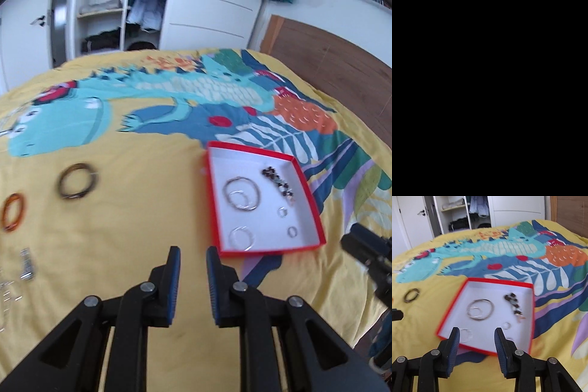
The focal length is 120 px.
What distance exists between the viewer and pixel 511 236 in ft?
2.563

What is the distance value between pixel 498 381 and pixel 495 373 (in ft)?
0.060

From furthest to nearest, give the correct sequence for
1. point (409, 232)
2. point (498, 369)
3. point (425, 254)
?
point (409, 232) → point (425, 254) → point (498, 369)

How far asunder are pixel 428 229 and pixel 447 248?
1276 millimetres

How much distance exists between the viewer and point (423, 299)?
36.5 centimetres

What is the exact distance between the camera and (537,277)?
0.386m

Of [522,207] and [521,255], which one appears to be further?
[522,207]

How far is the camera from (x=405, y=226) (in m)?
1.580

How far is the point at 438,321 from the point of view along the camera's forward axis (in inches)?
11.38

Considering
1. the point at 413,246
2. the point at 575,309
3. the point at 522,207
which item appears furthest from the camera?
the point at 413,246

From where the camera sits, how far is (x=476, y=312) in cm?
30.6

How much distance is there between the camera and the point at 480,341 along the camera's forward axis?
0.246 m

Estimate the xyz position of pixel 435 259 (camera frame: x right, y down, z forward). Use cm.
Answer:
(-31.5, -21.2, 61.7)

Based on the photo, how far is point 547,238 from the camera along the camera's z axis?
1.923ft

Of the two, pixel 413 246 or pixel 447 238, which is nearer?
pixel 447 238

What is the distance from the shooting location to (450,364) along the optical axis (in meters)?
0.069

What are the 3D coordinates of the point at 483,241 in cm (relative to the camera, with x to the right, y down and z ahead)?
(-3.6, -36.1, 73.9)

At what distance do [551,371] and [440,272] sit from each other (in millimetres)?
522

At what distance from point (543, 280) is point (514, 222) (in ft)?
4.177

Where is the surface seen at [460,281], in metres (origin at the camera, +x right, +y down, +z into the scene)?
(-0.105, -0.048, 0.409)

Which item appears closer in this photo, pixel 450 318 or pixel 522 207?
pixel 450 318

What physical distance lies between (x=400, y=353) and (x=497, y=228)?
3.896 ft

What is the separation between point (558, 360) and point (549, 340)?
0.171 ft
